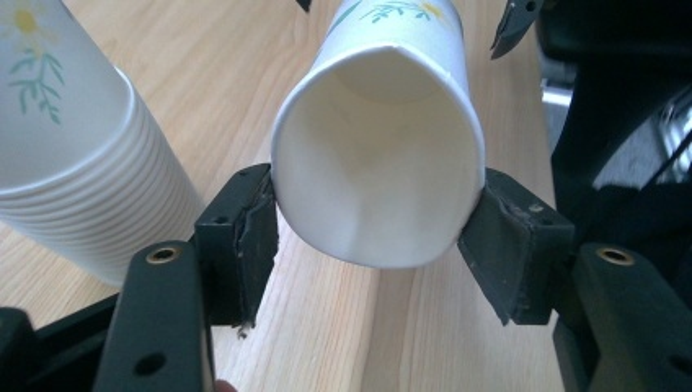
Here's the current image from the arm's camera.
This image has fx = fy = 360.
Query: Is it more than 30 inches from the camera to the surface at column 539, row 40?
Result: No
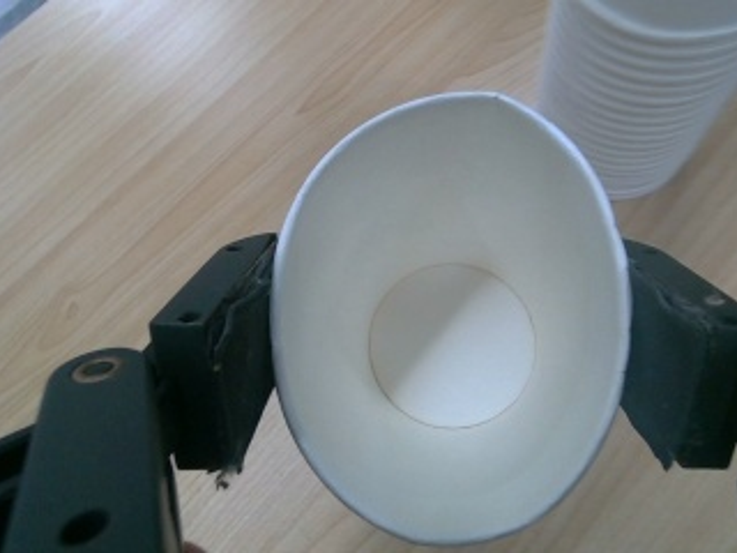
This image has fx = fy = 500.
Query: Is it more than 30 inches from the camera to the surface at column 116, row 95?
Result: No
